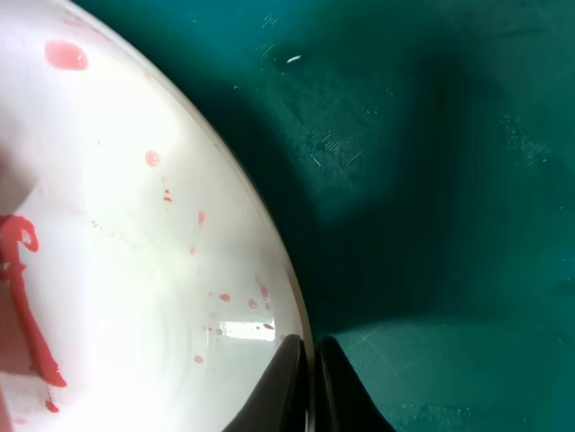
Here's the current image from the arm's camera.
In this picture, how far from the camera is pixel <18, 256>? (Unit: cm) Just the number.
11.4
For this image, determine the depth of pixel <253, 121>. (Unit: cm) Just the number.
9.2
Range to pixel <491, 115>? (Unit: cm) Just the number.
7.9
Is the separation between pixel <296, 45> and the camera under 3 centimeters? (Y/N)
N
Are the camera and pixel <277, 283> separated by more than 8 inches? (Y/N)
N
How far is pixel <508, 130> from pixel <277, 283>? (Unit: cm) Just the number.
6.3
